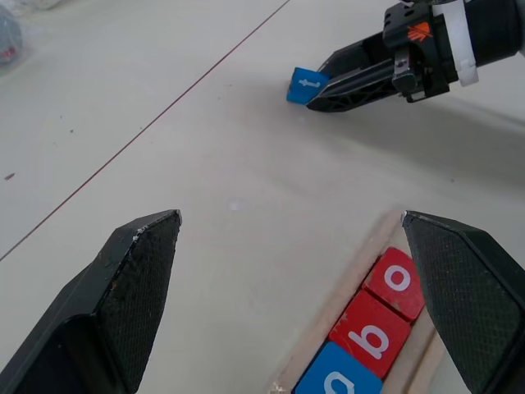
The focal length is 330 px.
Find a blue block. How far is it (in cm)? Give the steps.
Pixel: (307, 84)
Edge pixels: (303, 105), (312, 70)
Span in the image = √((312 - 303)² + (105 - 70)²) = 36 px
Actual span ≈ 2.6 cm
Distance from the camera = focal length · actual span / span in the image = 330 · 2.6 / 36 = 23.8 cm
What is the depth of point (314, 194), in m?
0.212
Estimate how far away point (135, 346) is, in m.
0.070
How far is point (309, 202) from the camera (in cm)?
20.9
